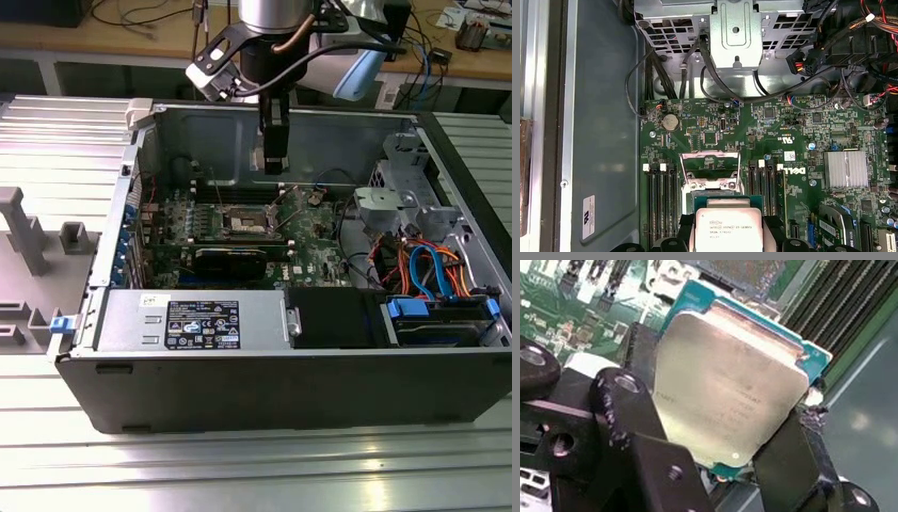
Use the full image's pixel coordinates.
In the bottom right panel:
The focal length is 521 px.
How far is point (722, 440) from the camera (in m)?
0.154
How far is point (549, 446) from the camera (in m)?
0.103
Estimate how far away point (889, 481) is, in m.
0.229
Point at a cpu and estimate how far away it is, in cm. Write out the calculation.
Position in the image: (732, 388)
Endpoints: (657, 347), (785, 419)
Apparent span = sqrt((785 - 657)^2 + (419 - 347)^2) = 147 px
Actual span: about 4.2 cm
Depth = focal length * actual span / apparent span = 521 * 4.2 / 147 = 14.9 cm
